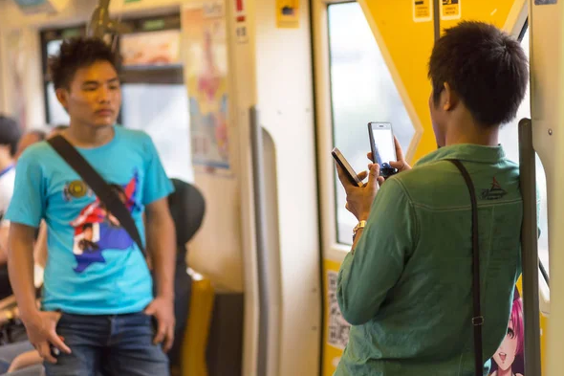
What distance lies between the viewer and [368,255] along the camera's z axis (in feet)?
6.02

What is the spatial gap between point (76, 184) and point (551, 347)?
5.76ft

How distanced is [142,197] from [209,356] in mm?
1047

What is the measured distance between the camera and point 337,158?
2053 mm

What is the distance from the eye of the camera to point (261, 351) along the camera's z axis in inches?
145

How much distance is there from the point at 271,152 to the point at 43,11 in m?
2.25

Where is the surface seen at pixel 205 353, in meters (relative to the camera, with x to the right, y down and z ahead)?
(-0.37, 0.79, 3.90)

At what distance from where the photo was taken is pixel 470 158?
1876mm

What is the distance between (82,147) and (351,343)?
147 centimetres

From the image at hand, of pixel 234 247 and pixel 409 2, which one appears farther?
pixel 234 247

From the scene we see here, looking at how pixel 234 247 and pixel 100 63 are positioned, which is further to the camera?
pixel 234 247

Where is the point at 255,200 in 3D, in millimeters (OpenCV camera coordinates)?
(-115, 55, 3570)

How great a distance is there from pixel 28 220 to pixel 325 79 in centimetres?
140

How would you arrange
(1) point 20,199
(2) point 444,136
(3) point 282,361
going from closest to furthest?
(2) point 444,136, (1) point 20,199, (3) point 282,361

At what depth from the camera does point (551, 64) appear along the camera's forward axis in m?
1.95

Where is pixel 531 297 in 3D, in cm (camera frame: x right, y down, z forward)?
(63, 28, 207)

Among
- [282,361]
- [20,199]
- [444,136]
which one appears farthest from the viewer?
[282,361]

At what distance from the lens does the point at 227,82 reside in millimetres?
3665

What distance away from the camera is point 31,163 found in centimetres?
294

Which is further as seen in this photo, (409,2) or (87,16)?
(87,16)

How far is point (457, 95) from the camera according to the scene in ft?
6.07

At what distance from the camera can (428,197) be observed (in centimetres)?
180

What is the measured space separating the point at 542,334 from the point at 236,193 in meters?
1.61
